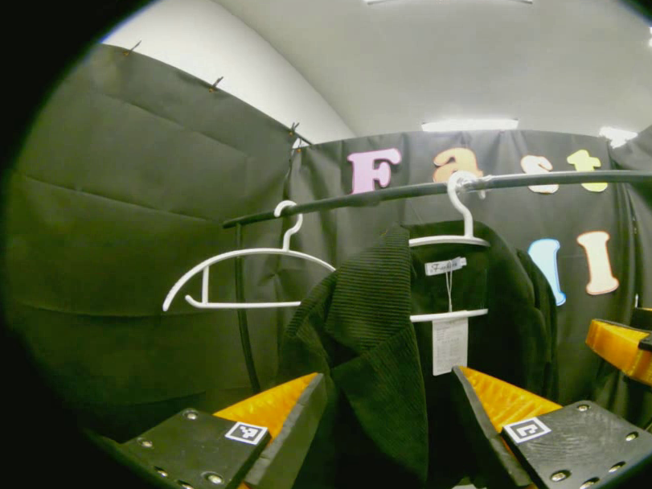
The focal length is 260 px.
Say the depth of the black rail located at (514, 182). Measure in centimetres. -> 13.3 centimetres.
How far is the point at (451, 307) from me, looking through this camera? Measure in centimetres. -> 14.4 centimetres.
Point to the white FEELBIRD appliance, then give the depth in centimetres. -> White FEELBIRD appliance not found.
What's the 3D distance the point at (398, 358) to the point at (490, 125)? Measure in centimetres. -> 330.3 centimetres.
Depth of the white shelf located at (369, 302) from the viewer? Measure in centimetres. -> Not in view.
